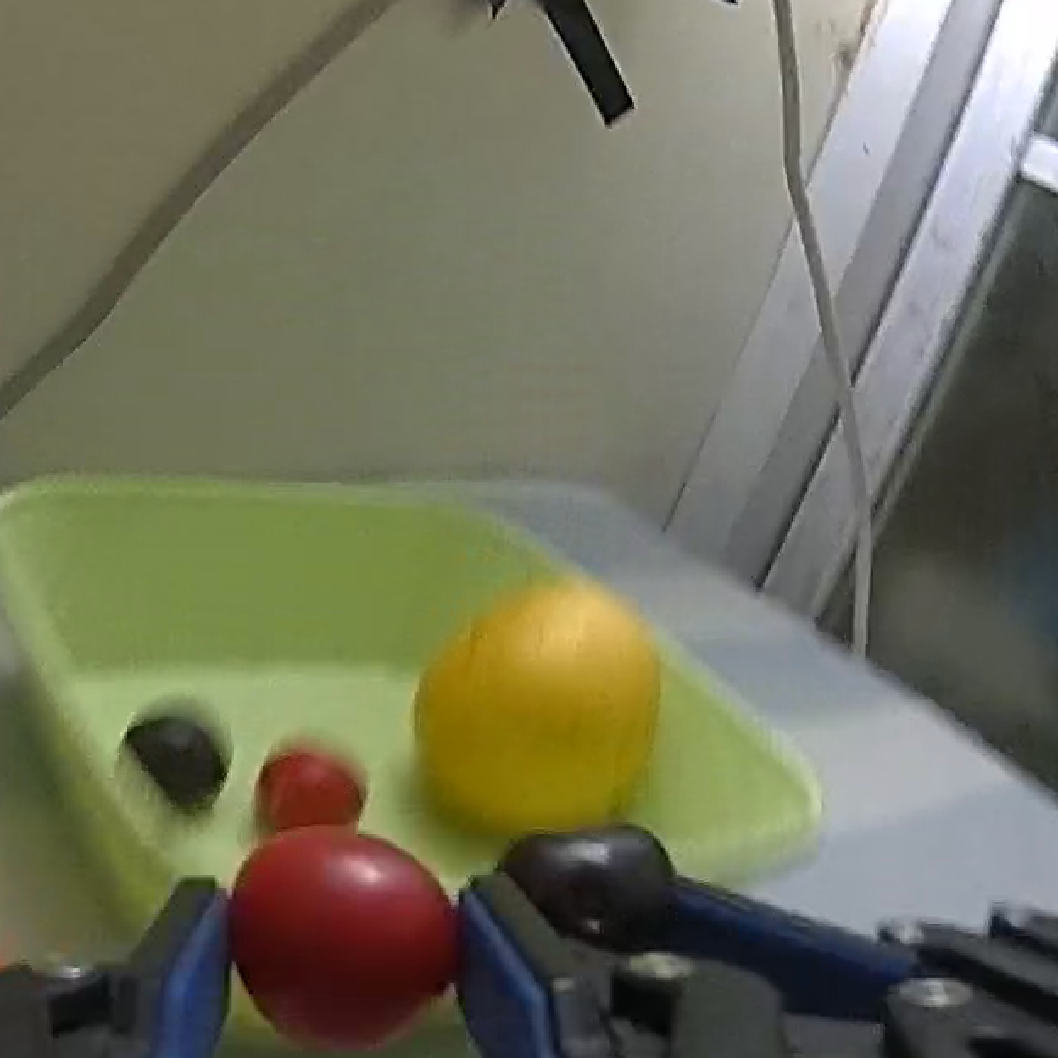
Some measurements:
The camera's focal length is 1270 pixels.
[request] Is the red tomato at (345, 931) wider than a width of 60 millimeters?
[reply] no
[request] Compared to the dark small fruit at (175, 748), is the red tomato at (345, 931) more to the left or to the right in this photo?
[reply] right
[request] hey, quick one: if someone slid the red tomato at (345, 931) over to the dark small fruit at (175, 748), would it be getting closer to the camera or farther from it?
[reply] farther
